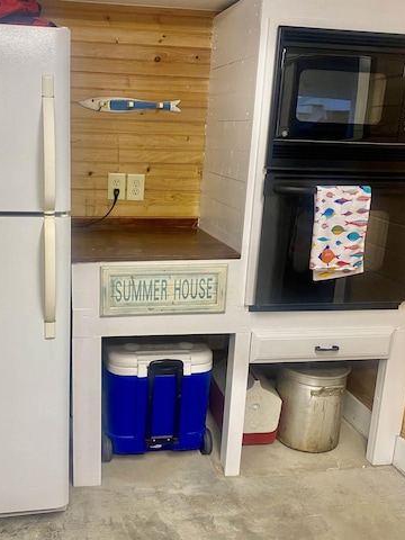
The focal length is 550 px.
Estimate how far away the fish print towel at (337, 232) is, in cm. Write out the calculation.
Edges: (343, 185), (337, 278)
True size ≈ 31.3 cm
Size in the image = √((343 − 337)² + (278 − 185)²) = 93 px
Depth = focal length × true size / size in the image = 550 × 31.3 / 93 = 185.1 cm
